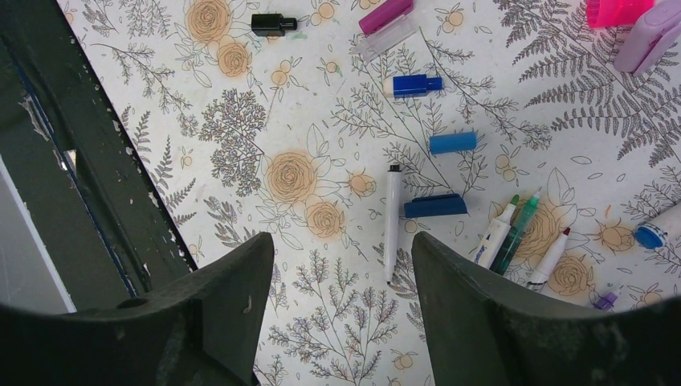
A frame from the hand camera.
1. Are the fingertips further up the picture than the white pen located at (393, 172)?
No.
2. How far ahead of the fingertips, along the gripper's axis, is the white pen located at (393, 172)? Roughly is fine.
Roughly 9 centimeters.
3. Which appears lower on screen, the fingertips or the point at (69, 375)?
In the 2D image, the point at (69, 375) appears lower than the fingertips.
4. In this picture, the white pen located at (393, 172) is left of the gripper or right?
I'd say right.
